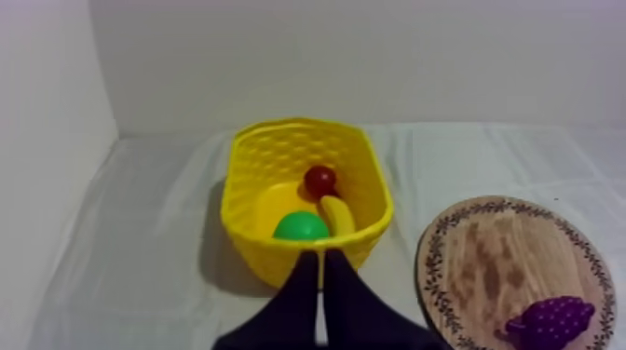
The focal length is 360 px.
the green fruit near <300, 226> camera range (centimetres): 43.0
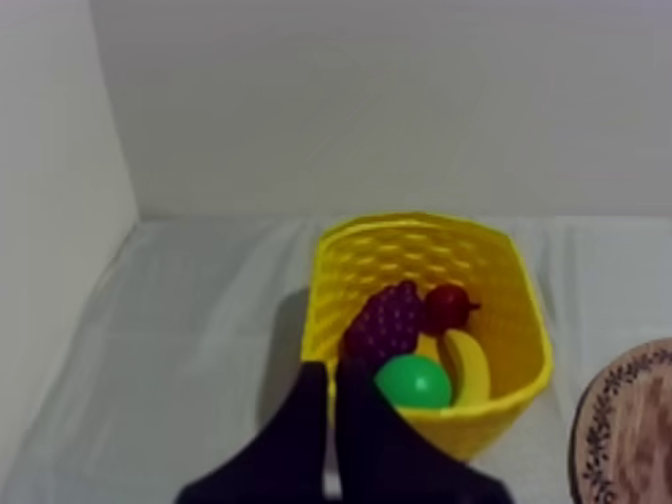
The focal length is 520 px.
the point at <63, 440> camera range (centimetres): 43.8
